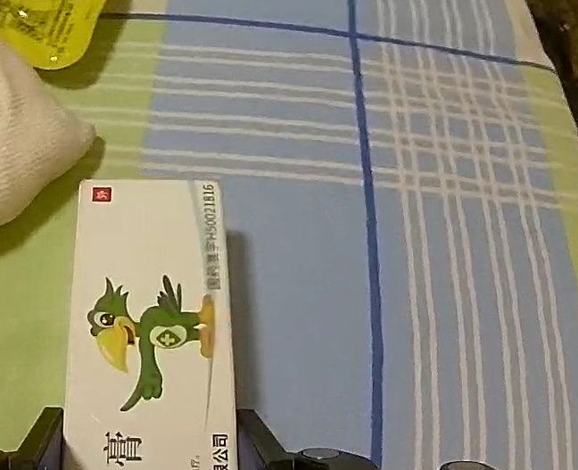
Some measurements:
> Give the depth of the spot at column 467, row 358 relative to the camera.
~19.7 centimetres
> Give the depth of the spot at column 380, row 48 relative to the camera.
~26.1 centimetres
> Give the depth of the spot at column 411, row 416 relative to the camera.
~18.4 centimetres
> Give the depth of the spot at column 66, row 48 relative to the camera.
~22.8 centimetres
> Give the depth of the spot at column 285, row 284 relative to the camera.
~20.0 centimetres
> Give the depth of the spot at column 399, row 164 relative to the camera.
~23.1 centimetres
